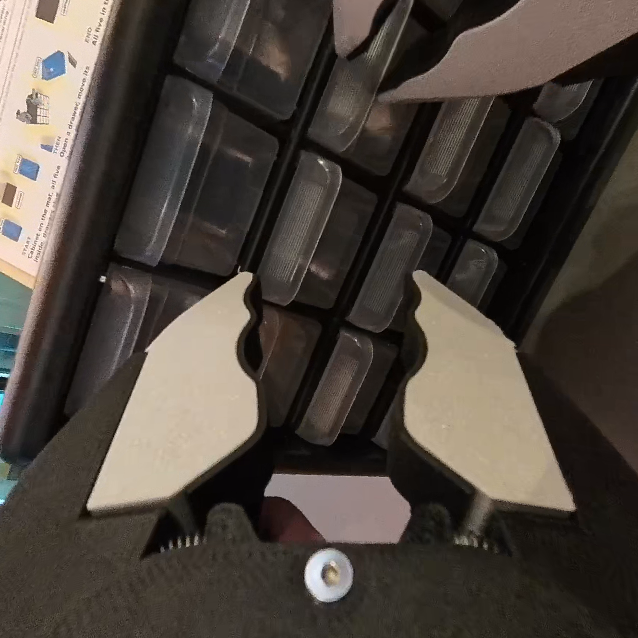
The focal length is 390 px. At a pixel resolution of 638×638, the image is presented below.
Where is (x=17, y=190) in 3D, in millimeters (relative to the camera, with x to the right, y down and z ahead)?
(-251, -108, 329)

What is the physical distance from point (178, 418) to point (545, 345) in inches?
7.56

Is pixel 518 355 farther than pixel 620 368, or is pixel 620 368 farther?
pixel 620 368

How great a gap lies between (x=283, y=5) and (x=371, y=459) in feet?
0.62

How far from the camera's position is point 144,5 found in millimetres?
95

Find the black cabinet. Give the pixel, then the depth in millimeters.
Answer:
(111, 125), 103 millimeters

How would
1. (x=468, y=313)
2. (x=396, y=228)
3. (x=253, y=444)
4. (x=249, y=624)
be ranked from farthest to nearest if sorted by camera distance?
1. (x=396, y=228)
2. (x=468, y=313)
3. (x=253, y=444)
4. (x=249, y=624)

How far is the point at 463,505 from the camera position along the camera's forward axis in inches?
2.49

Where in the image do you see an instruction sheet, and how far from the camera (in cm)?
[16, 85], 31.8 cm

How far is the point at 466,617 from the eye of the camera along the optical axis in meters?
0.05

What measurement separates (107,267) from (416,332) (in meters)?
0.09

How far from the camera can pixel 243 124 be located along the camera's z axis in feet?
0.41

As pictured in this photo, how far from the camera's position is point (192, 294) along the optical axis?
13.9 cm

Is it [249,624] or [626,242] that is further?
[626,242]

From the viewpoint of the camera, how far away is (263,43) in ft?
0.39

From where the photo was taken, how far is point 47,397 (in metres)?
0.12

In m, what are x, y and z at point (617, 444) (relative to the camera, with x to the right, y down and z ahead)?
(0.130, 0.054, 0.165)

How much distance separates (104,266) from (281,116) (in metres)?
0.07

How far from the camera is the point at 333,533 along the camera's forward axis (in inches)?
12.01
